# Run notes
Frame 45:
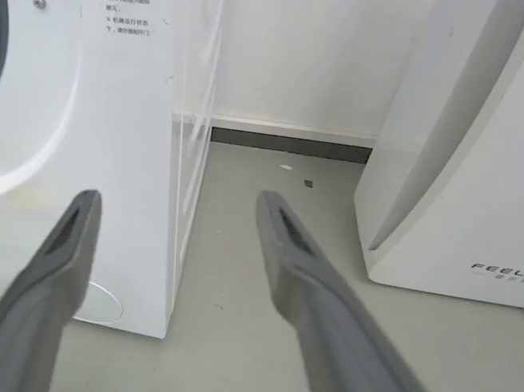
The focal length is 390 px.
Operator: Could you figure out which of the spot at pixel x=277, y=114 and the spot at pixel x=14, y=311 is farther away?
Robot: the spot at pixel x=277, y=114
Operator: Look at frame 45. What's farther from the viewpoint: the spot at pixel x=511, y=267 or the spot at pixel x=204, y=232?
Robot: the spot at pixel x=204, y=232
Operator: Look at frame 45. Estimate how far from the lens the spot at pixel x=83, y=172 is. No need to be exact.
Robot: about 326 mm
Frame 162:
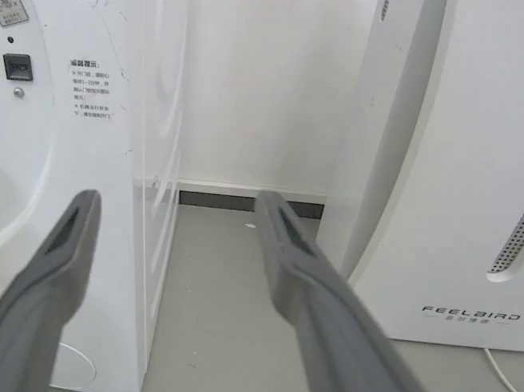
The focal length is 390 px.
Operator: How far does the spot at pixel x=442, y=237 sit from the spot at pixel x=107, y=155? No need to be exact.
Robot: about 455 mm
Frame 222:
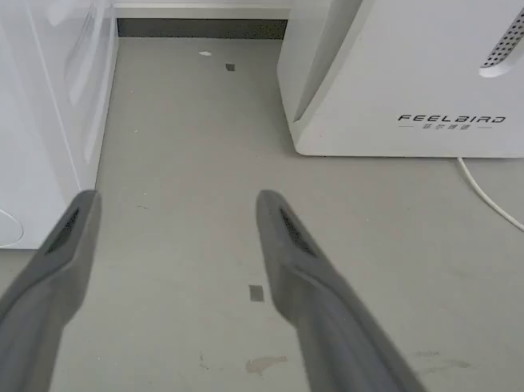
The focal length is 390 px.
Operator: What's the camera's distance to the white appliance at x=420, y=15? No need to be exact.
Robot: about 431 mm
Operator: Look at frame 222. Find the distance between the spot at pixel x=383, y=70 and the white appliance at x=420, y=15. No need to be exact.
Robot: about 72 mm
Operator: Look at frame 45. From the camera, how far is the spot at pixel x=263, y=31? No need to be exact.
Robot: about 756 mm
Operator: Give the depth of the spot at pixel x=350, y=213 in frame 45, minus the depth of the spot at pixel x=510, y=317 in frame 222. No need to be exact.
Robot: 292 mm
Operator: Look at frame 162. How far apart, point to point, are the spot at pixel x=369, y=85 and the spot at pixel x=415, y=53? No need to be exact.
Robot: about 118 mm
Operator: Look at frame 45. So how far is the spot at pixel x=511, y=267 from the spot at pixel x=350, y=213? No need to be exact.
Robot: about 272 mm
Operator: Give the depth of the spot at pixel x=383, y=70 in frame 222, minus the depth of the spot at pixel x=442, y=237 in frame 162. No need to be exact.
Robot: -89 mm
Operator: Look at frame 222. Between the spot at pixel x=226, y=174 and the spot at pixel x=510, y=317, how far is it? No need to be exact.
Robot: about 388 mm
